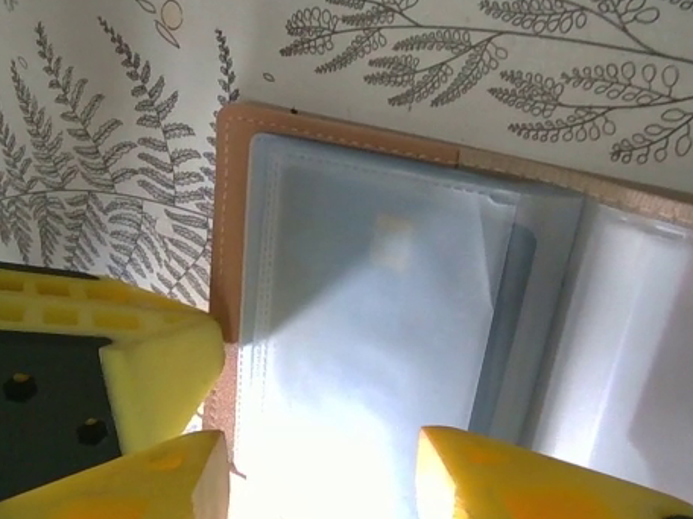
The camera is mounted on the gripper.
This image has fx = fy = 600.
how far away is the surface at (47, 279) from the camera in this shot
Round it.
6 inches
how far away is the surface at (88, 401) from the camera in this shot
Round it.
5 inches
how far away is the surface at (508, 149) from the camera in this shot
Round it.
5 inches
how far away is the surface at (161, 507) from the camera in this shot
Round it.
3 inches
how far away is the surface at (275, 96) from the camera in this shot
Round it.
5 inches
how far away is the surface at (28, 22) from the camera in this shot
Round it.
7 inches
